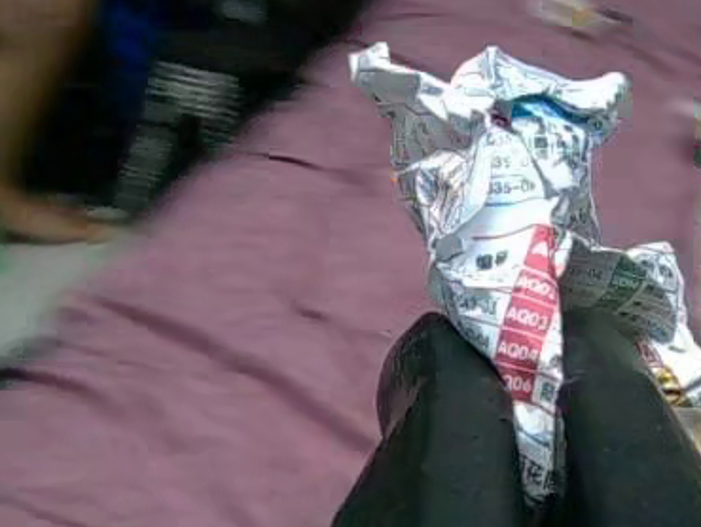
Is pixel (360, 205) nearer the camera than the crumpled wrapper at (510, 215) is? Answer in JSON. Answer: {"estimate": false}
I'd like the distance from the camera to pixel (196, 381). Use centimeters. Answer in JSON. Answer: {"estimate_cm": 52.7}
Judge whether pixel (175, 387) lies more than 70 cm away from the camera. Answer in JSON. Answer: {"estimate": false}
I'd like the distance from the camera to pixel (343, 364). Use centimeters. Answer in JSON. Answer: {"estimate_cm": 53.9}
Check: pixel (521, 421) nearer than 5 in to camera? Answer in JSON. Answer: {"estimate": true}
